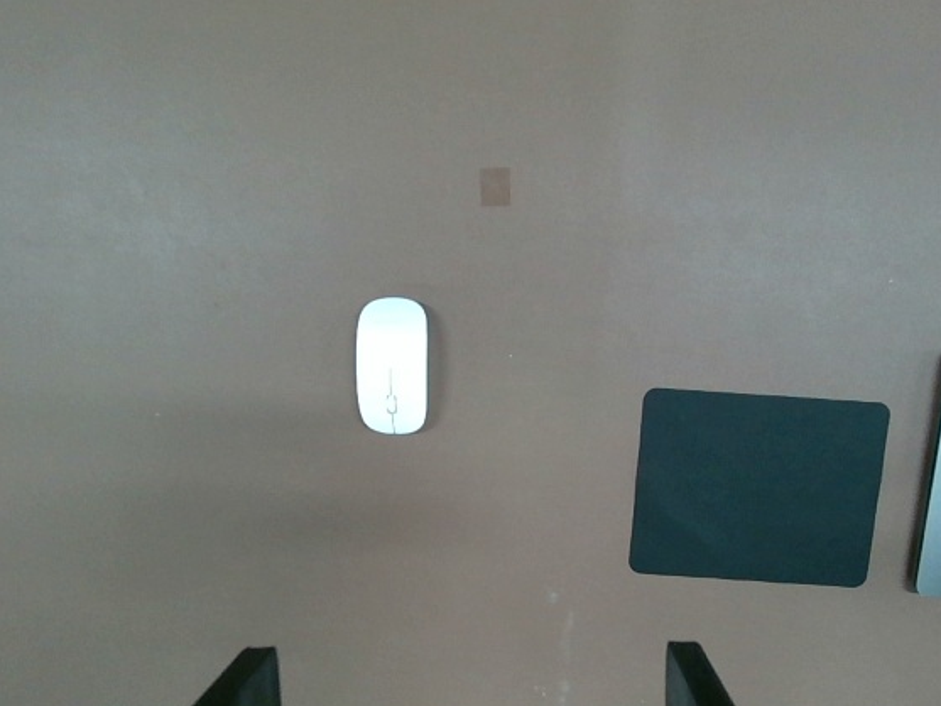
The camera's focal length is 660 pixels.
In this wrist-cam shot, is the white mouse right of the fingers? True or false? False.
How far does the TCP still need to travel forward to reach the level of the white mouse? The white mouse lies ahead of the gripper tips, along the gripper axis, by 38.2 cm.
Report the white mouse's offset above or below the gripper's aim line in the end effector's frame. To bring the jaws onto the white mouse vertically in the wrist view, the gripper should travel 9.7 cm up.
